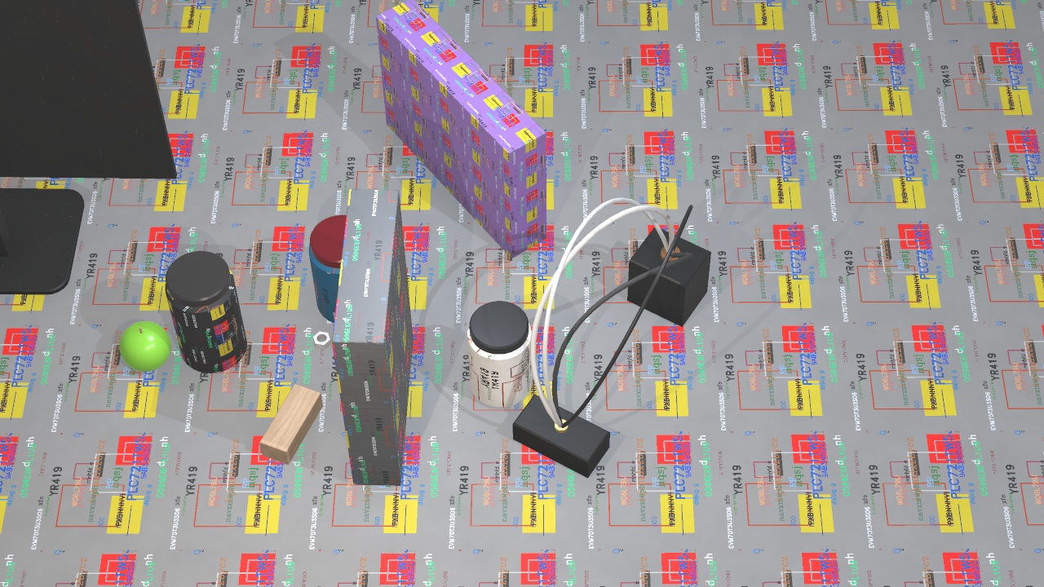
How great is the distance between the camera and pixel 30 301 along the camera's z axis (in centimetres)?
256.5

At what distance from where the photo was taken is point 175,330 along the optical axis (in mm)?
2454

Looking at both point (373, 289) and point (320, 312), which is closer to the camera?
point (373, 289)

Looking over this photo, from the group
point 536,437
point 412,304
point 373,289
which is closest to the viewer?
point 373,289

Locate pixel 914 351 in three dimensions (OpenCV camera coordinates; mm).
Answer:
(486, 72, 2501)

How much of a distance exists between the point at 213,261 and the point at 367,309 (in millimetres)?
304

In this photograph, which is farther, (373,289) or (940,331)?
(940,331)

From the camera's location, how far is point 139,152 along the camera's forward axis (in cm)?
246.6

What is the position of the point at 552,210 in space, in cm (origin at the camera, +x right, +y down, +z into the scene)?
(4.0, -10.8, 264.3)

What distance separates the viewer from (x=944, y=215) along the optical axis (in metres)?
2.630

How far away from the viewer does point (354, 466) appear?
7.751 feet

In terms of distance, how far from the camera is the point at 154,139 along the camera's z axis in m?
2.445

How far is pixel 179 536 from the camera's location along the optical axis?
235.7cm

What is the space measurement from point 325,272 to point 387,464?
0.841 ft

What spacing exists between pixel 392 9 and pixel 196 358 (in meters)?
0.511

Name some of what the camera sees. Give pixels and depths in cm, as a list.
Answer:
- nut (320, 337): 251.9 cm

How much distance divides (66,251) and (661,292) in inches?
30.15

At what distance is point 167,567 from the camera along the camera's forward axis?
233.2cm
